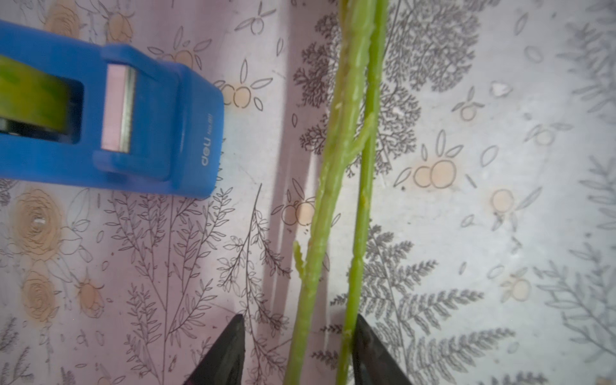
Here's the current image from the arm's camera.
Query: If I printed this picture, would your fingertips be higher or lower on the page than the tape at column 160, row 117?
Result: lower
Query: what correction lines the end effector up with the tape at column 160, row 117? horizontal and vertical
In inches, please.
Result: 2.0 inches to the left; 3.1 inches up
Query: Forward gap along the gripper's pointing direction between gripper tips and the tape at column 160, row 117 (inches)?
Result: ~0.7 inches
